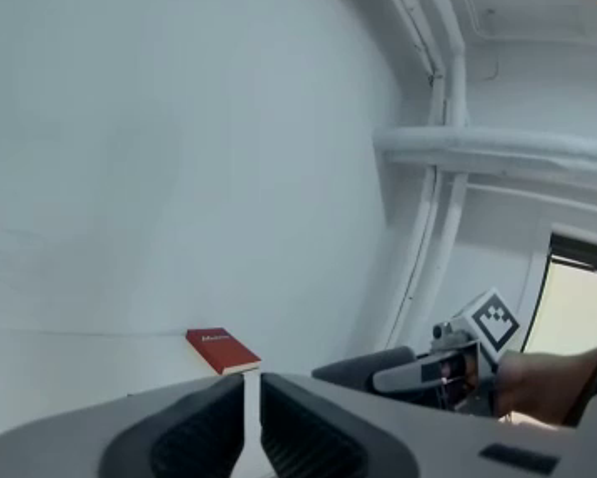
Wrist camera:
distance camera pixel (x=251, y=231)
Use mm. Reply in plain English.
Estimated at 1003 millimetres.
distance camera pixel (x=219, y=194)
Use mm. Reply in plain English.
Estimated at 862 millimetres.
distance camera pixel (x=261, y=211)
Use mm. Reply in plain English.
Estimated at 1023 millimetres.
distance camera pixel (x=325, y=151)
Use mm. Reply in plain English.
Estimated at 1263 millimetres.
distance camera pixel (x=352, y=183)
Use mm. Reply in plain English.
Estimated at 1493 millimetres.
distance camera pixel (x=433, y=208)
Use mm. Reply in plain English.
Estimated at 1609 millimetres.
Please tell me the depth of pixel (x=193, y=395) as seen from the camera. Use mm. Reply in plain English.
Roughly 77 millimetres from the viewpoint.
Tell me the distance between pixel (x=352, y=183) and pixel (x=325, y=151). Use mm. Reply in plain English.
Somewhere around 312 millimetres.
